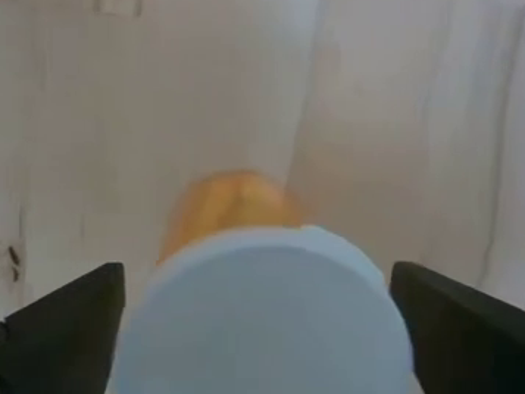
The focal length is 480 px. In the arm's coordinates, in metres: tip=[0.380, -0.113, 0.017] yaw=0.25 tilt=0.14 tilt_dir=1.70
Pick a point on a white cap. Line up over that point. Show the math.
White cap: pixel (262, 363)
Going straight down, the gripper lands at: (258, 279)
Error right in the picture ~ -0.004 m
Error up in the picture ~ 0.004 m
Picture right, in the arm's axes = (cos(yaw), sin(yaw)) = (cos(0.25), sin(0.25)) = (0.969, 0.247)
Picture up, in the arm's axes = (-sin(yaw), cos(yaw)) = (-0.247, 0.969)
Move = error right * picture right + error up * picture up = -0.004 * (0.969, 0.247) + 0.004 * (-0.247, 0.969) = (-0.005, 0.003) m
New position = tip + move = (0.380, -0.113) + (-0.005, 0.003) = (0.375, -0.110) m
Distance to move = sqrt((-0.005)**2 + 0.003**2) = 0.006 m
Lined up to begin with (within 0.02 m)? 0.006 < 0.02, so yes
